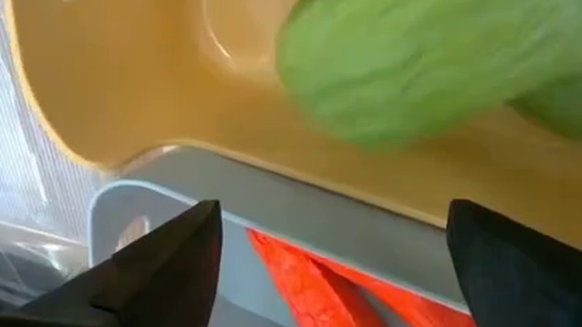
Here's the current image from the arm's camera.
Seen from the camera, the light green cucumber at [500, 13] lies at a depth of 10.2 centimetres.
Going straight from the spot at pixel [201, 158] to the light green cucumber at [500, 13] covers 10.5 centimetres.
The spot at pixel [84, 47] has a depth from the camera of 15.2 centimetres.
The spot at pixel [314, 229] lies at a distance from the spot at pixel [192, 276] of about 6.1 centimetres.
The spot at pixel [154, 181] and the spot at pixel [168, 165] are 1.0 centimetres apart.
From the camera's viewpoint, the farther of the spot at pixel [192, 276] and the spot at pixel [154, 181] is the spot at pixel [154, 181].
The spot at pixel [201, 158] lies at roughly 16.3 centimetres from the camera.
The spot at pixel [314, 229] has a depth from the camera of 14.2 centimetres.
